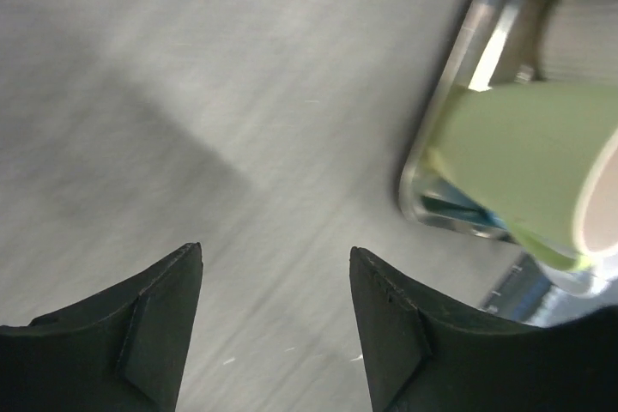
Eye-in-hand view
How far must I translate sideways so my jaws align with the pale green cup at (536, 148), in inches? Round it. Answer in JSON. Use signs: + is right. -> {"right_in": 5}
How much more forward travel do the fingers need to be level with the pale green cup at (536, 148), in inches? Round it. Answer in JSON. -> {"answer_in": 2}
